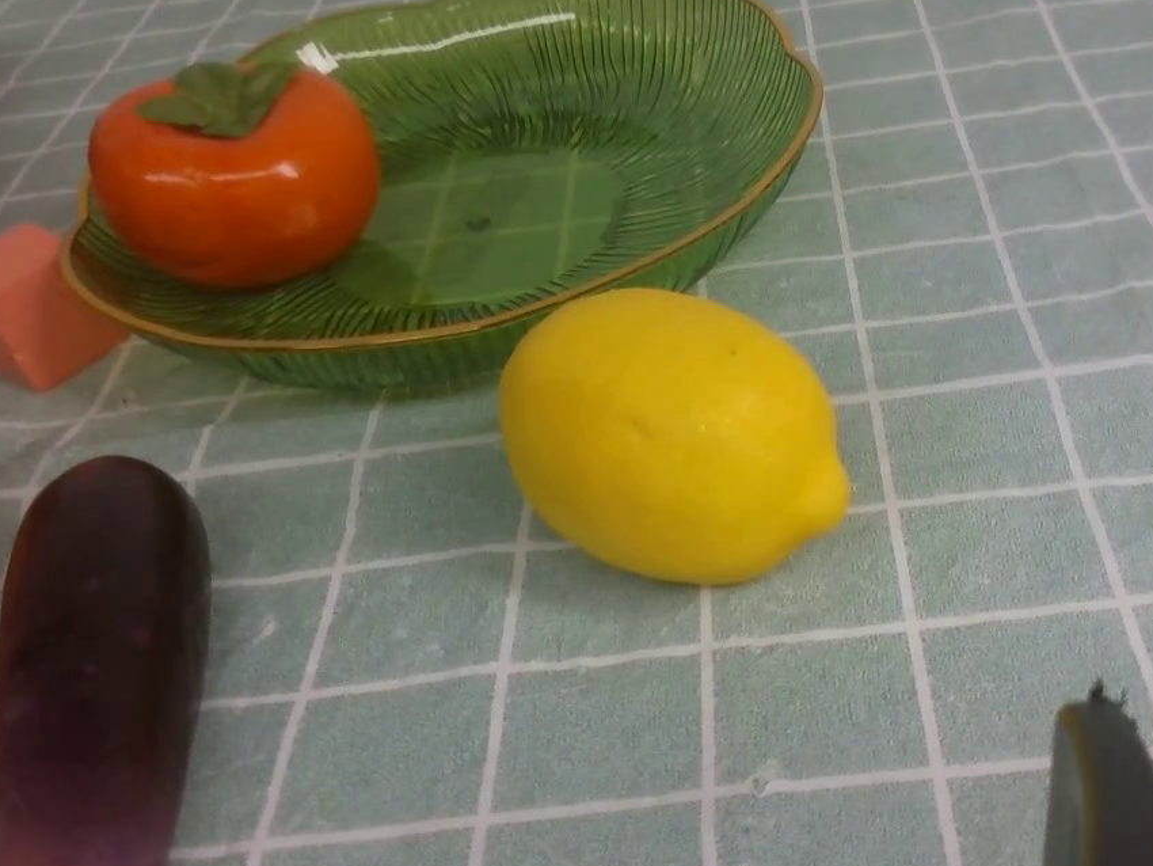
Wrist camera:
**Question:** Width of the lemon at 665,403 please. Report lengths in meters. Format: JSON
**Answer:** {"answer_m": 0.076}

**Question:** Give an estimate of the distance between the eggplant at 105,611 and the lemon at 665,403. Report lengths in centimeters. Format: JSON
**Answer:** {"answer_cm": 13.1}

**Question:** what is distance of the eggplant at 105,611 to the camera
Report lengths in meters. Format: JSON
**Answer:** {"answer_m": 0.270}

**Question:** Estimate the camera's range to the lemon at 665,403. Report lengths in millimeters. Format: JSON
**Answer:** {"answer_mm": 262}

